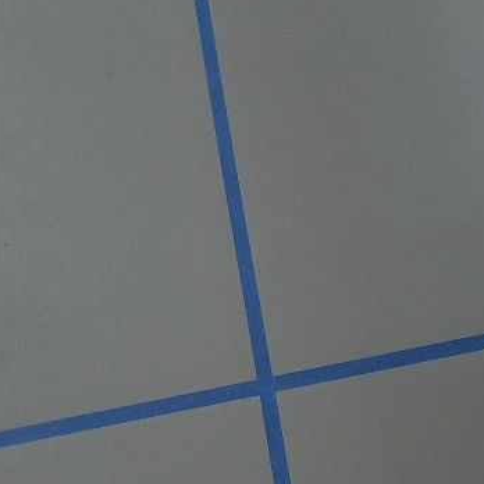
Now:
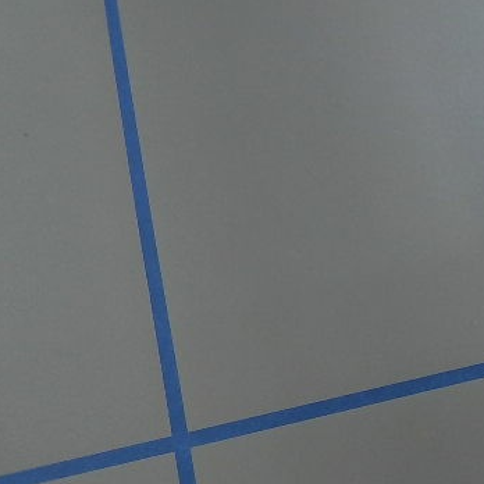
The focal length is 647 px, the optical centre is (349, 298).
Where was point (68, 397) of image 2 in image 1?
[155, 338]
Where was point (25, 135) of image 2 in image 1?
[108, 73]
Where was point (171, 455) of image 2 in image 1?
[256, 399]
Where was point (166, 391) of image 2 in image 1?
[251, 335]
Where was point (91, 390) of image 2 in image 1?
[176, 331]
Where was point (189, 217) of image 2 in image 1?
[273, 158]
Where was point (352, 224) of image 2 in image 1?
[441, 167]
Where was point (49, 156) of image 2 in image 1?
[131, 94]
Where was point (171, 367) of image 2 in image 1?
[256, 311]
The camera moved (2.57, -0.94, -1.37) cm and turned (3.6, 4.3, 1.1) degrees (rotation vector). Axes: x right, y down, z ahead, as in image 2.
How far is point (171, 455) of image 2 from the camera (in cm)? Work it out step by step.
In image 1: (256, 399)
Lens distortion: small
Without the rotation = (256, 399) rotated by (-3.6, -4.3, -1.1) degrees = (207, 445)
Disparity in x = 207 - 171 = 36 px
Pixels from centre = 207 - 349 = -142 px
Depth = (focal length × move right - pixels from centre × move ahead) / disparity = (647 × 2.57 - (-142) × (-1.37)) / 36 = (1662.79 - 194.54) / 36 = 1468.25 / 36 = 40.8 cm
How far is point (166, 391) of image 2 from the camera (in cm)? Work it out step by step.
In image 1: (251, 335)
Lens distortion: small
Without the rotation = (251, 335) rotated by (-3.6, -4.3, -1.1) degrees = (201, 379)
Disparity in x = 201 - 166 = 35 px
Pixels from centre = 201 - 349 = -148 px
Depth = (focal length × move right - pixels from centre × move ahead) / disparity = (647 × 2.57 - (-148) × (-1.37)) / 35 = (1662.79 - 202.76) / 35 = 1460.03 / 35 = 41.7 cm
